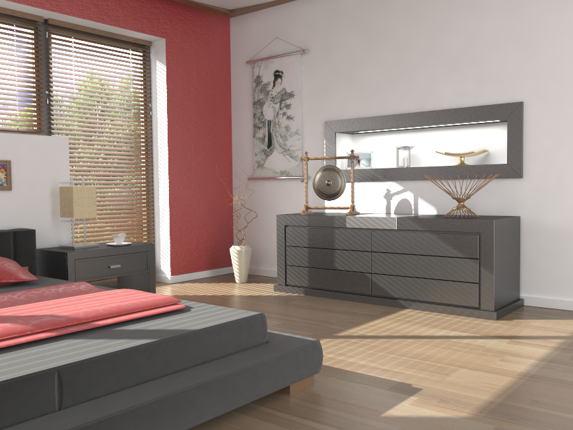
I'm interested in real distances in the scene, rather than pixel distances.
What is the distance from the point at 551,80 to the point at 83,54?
3.41 metres

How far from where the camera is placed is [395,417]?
6.81 feet

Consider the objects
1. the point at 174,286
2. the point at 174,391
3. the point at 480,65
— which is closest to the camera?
the point at 174,391

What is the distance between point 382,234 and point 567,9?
1850mm

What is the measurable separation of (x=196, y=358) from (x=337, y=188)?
2641 mm

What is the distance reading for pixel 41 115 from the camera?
170 inches

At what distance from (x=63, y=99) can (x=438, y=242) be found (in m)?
2.97

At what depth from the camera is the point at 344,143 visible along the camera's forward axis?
5.00m

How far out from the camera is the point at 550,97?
12.6 ft

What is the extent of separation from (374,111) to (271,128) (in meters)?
1.05

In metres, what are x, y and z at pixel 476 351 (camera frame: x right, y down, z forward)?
(0.94, 0.67, 2.90)

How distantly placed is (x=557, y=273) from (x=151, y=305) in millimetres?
2769

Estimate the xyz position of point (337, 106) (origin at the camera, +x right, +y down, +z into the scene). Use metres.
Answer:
(0.42, -0.90, 4.88)

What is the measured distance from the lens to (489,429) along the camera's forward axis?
197cm

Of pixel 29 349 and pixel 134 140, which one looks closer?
pixel 29 349

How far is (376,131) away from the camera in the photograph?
15.8ft

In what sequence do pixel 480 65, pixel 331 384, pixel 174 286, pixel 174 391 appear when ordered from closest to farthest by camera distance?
1. pixel 174 391
2. pixel 331 384
3. pixel 480 65
4. pixel 174 286

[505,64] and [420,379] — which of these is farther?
[505,64]

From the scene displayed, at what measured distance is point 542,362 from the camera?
2701mm

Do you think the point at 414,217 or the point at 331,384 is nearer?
the point at 331,384

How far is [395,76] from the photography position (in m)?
4.54

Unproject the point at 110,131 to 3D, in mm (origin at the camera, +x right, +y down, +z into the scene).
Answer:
(-1446, -689, 4782)

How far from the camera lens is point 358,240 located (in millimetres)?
4149
